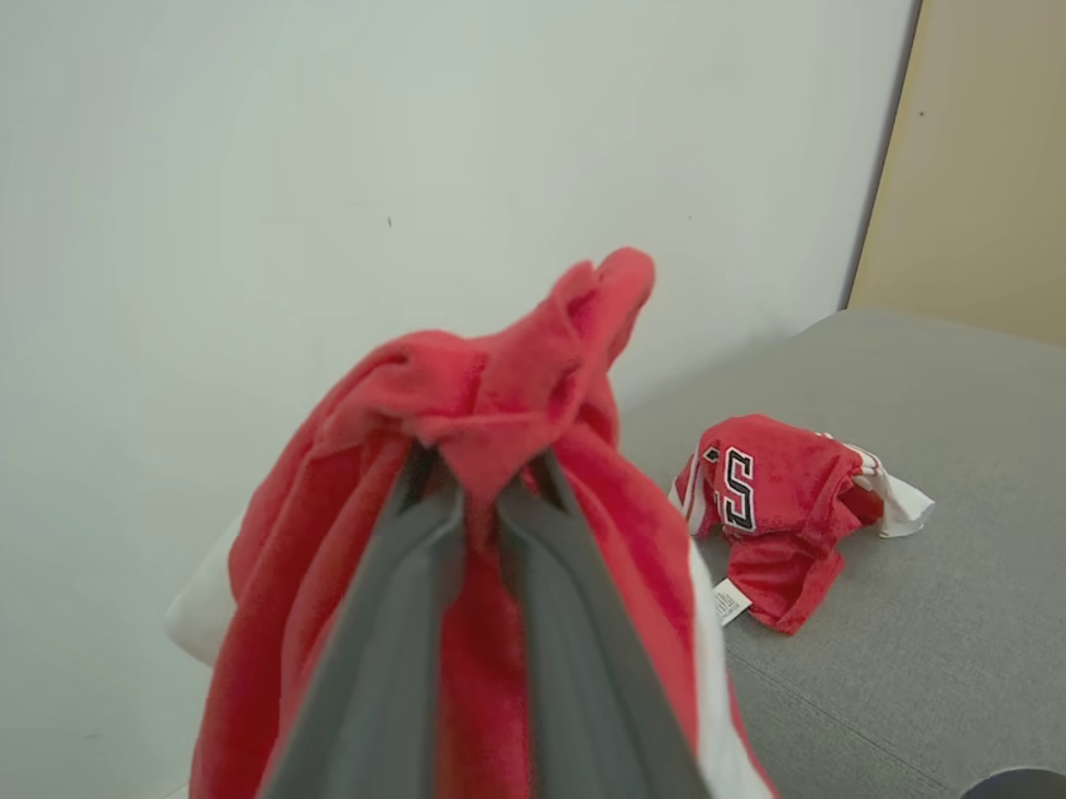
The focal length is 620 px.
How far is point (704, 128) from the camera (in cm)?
89.0
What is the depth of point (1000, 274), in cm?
122.2
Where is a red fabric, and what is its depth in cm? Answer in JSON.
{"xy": [770, 472], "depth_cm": 49.7}
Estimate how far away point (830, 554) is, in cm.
48.6
